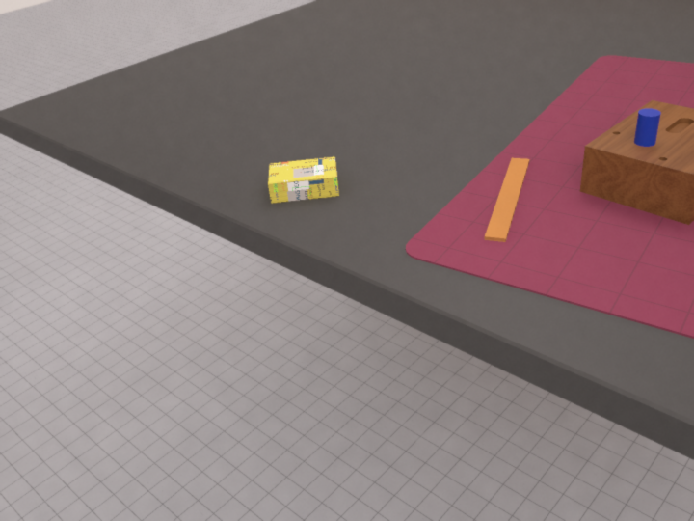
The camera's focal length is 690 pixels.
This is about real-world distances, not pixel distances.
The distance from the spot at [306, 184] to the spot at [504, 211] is 174 millimeters.
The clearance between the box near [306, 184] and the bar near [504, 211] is 138 millimeters.
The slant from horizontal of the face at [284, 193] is 90°.
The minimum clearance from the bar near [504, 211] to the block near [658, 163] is 48 millimeters.
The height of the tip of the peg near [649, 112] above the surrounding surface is 25 millimeters.
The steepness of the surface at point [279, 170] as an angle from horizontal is 0°.
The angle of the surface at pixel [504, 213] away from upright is 90°.
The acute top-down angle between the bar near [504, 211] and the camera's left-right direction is 71°.
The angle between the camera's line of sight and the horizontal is 34°.
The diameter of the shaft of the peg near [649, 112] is 16 millimeters.
